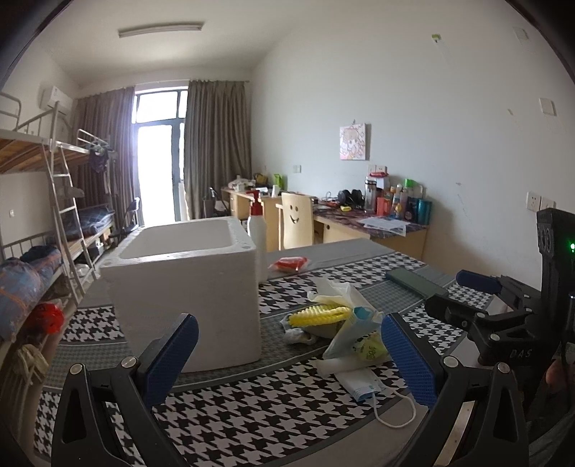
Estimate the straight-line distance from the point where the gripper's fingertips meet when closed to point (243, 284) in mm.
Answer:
111

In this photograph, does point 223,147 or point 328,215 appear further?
point 223,147

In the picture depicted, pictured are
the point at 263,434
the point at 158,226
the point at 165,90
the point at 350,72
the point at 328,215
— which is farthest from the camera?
the point at 165,90

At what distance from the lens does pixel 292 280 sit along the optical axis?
50.6cm

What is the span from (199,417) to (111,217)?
3.62 meters

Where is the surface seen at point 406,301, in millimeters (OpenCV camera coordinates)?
(246, 108, 409)

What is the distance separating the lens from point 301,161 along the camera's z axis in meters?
2.32

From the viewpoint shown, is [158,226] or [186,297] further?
[158,226]

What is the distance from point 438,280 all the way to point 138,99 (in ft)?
14.72

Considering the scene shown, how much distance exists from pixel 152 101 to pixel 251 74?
1878 millimetres

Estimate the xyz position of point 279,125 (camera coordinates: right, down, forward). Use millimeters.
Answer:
(-126, -1648, 2605)

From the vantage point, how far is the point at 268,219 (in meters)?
2.01

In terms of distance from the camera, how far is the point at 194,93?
282.4 cm

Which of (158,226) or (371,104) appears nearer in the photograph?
(158,226)

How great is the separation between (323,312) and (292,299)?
179mm

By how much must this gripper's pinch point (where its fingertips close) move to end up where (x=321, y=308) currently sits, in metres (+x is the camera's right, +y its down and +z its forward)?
(0.042, 0.040, 0.144)

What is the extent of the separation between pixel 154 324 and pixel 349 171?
1.79m

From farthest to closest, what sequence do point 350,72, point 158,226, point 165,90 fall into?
point 165,90
point 350,72
point 158,226

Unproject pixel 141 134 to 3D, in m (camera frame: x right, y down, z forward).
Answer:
(-2.491, -1.963, 2.755)

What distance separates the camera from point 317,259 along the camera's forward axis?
2.051 ft

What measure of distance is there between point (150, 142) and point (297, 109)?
8.398 feet

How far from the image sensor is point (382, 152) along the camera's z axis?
1373 mm

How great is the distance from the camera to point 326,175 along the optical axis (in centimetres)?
197.3

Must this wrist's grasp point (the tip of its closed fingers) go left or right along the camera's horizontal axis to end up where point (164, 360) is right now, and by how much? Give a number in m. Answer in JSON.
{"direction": "left", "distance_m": 0.048}

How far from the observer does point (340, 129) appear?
1673 millimetres

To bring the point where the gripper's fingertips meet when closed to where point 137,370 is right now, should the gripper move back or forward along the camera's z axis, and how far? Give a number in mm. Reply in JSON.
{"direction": "back", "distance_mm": 74}

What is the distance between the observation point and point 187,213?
136.00 inches
